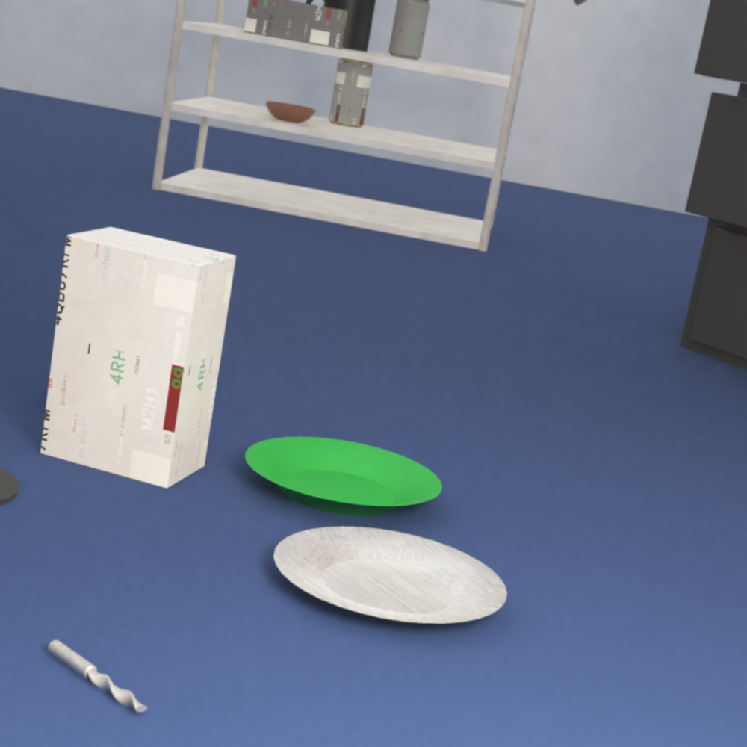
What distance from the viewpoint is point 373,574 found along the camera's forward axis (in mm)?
928

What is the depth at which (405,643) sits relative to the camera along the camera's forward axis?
33.14 inches

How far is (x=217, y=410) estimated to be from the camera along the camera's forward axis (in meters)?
1.244

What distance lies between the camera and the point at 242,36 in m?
2.432

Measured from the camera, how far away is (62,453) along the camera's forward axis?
3.441ft

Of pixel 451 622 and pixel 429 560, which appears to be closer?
pixel 451 622

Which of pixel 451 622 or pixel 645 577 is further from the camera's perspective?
pixel 645 577

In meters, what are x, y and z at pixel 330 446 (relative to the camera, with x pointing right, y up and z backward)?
(-0.034, -0.058, -1.142)

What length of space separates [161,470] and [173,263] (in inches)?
5.94

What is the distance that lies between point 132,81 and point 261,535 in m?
3.074

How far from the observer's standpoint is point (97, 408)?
103.3 centimetres

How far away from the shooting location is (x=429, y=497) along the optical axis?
3.437 feet

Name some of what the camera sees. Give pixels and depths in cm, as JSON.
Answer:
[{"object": "box", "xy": [136, 355], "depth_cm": 101.6}]

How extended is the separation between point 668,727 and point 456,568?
0.198 meters

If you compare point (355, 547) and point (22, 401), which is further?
point (22, 401)

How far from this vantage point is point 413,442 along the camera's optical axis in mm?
1252

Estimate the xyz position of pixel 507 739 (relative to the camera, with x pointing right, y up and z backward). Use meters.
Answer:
(0.070, -0.192, -0.747)

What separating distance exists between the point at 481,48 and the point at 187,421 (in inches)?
112.96
